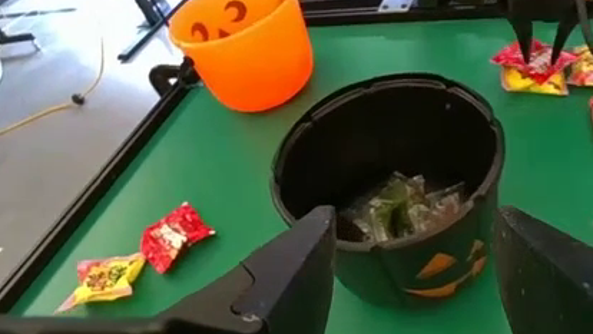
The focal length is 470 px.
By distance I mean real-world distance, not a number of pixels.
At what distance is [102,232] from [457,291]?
42.8 centimetres

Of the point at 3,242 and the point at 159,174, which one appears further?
the point at 3,242

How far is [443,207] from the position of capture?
1.353 feet

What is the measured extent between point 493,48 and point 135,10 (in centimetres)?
332.6

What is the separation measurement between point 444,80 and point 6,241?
2198 mm

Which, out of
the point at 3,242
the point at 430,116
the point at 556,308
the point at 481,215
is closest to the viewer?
the point at 556,308

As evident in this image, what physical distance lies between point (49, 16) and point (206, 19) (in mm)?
3864

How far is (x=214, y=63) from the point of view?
22.56 inches

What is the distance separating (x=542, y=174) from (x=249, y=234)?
1.003 ft

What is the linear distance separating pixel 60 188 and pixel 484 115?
2248 mm

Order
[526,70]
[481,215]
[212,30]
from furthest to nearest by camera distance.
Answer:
[212,30] → [526,70] → [481,215]

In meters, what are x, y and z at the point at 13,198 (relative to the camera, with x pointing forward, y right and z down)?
(2.311, -1.289, 0.142)

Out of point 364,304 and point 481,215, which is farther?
point 364,304

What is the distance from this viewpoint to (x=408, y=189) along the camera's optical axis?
1.432ft

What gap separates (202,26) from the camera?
2.207ft

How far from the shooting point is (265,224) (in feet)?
1.67

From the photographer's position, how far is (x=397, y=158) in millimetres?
446

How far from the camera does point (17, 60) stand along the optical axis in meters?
3.47

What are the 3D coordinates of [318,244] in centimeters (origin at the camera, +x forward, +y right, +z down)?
(8.8, 0.4, 1.4)

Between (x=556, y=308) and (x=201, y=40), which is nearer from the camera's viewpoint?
(x=556, y=308)

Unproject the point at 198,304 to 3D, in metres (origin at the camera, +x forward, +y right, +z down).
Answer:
(0.067, -0.013, 0.019)

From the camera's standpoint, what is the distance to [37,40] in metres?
3.62

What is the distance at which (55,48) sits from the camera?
3.42 m
